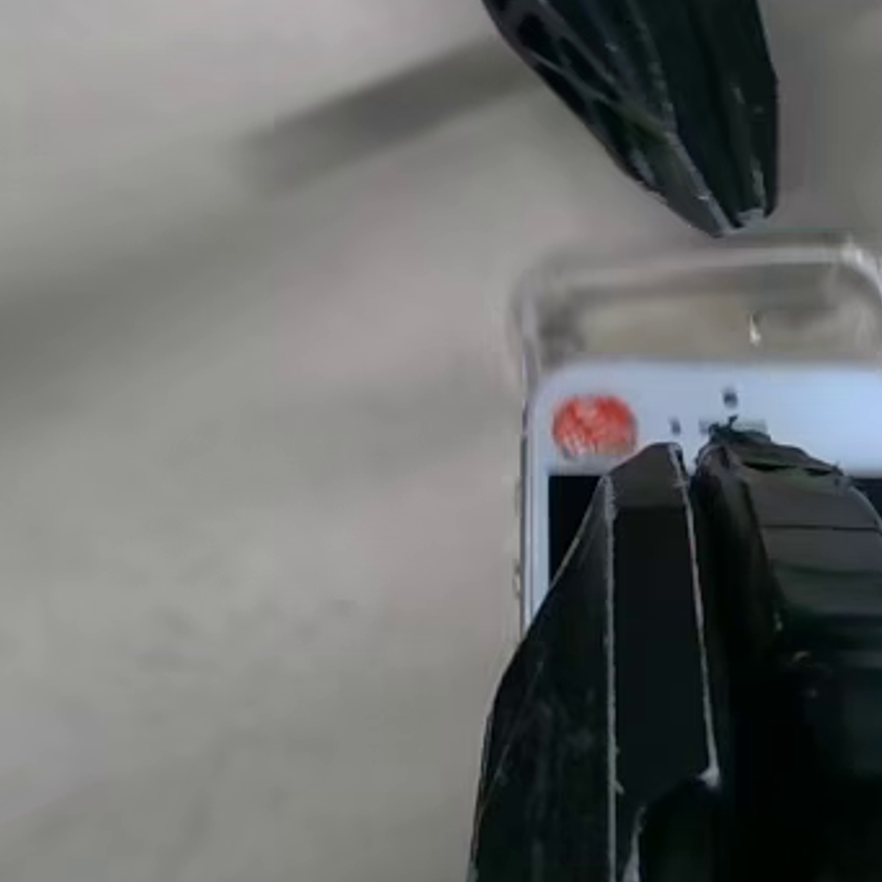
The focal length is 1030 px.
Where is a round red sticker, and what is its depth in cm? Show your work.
Pixel: (591, 425)
Edges: (552, 428), (634, 428)
Apparent size = 634 - 552 = 82 px
Real size ≈ 1.1 cm
Depth = focal length · real size / apparent size = 1030 · 1.1 / 82 = 13.8 cm
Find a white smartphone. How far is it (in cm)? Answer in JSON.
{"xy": [854, 417], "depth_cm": 14.2}
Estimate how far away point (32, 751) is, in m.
0.127
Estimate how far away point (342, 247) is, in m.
0.161
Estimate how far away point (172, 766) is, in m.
0.127
